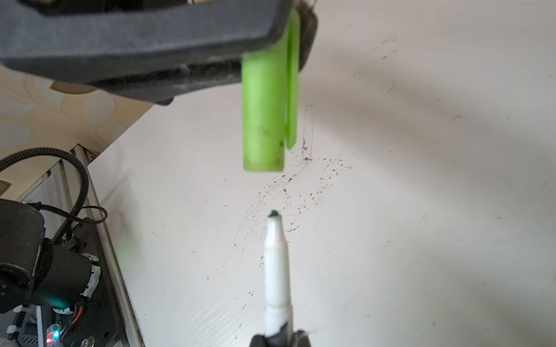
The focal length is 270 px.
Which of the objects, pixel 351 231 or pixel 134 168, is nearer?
pixel 351 231

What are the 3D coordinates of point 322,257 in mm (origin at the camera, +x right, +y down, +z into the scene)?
(43, 77, 260)

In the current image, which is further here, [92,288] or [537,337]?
[92,288]

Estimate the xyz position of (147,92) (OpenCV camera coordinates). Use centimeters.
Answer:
(-4.7, -2.7, 10.2)

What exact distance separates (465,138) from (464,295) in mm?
142

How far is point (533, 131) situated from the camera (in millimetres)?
250

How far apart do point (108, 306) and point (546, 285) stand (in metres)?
0.413

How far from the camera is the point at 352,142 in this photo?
0.317m

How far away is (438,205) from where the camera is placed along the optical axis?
0.246 m

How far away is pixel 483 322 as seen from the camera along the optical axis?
0.630ft

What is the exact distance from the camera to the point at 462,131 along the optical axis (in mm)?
275

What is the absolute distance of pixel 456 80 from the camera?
30.9 centimetres

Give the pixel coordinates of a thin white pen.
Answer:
[276,269]

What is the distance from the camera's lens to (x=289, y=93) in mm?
73

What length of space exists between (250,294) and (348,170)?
0.161 meters

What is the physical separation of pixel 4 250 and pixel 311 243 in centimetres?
28.4

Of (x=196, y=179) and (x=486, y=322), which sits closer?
(x=486, y=322)

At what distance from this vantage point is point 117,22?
0.226ft
